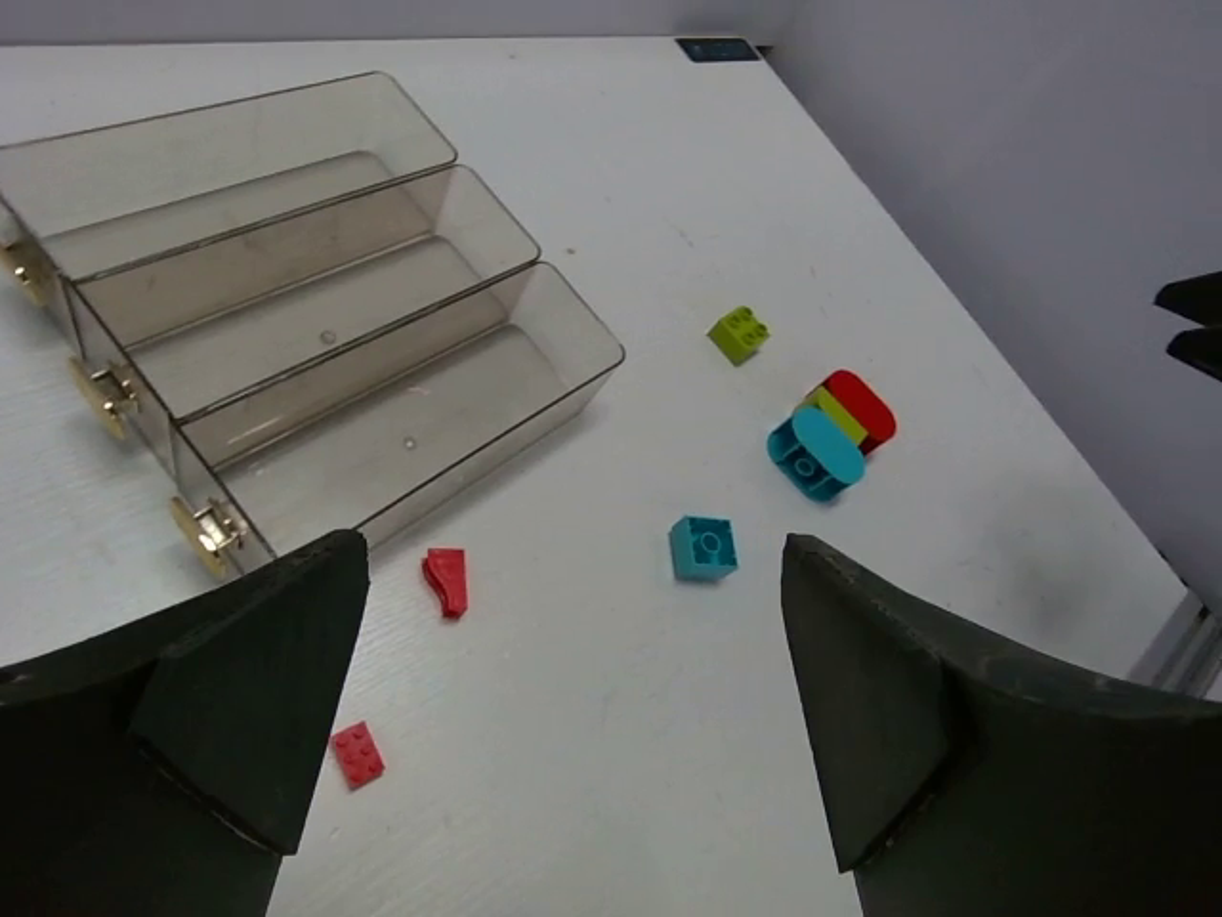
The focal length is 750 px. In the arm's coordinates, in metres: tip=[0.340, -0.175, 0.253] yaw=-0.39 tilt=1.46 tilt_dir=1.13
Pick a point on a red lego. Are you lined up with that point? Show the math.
Red lego: pixel (354, 746)
Spot straight below the gripper: (373, 762)
Error right in the picture ≈ -0.009 m
Error up in the picture ≈ 0.007 m
Picture right, in the arm's axes = (cos(yaw), sin(yaw)) = (cos(-0.39), sin(-0.39)) = (0.925, -0.380)
Picture up, in the arm's axes = (-sin(yaw), cos(yaw)) = (0.380, 0.925)
Move = error right × picture right + error up × picture up = -0.009 × (0.925, -0.380) + 0.007 × (0.380, 0.925) = (-0.006, 0.010) m
Goal = tip + move = (0.340, -0.175) + (-0.006, 0.010) = (0.334, -0.165) m
Distance to move = √((-0.006)² + 0.010²) = 0.012 m
Lined up (within 0.02 m)? 0.012 < 0.02, so yes
